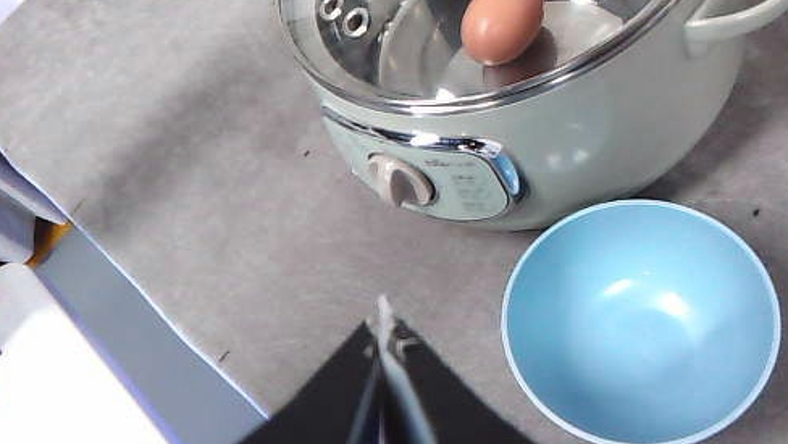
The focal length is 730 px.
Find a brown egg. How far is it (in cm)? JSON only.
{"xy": [502, 16], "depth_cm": 41.6}
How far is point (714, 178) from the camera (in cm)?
41.1
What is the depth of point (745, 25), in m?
0.32
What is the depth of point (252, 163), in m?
0.56
